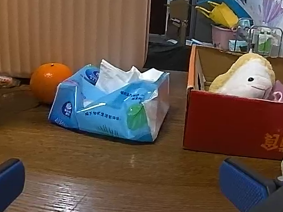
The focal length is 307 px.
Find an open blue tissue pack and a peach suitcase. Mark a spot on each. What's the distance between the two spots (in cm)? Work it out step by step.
Open blue tissue pack: pixel (112, 108), depth ≈ 33.6 cm
Peach suitcase: pixel (67, 6), depth ≈ 43.6 cm
Gap across the image ≈ 15.9 cm
Depth gap = 43.6 - 33.6 = 10.0 cm
Distance = √(gap across the image² + depth gap²) = √(15.9² + 10.0²) = 18.8 cm
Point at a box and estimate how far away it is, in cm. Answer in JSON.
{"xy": [268, 132], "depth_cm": 29.3}
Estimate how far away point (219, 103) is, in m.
0.296
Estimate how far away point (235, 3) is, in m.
2.351
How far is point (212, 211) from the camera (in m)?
0.234
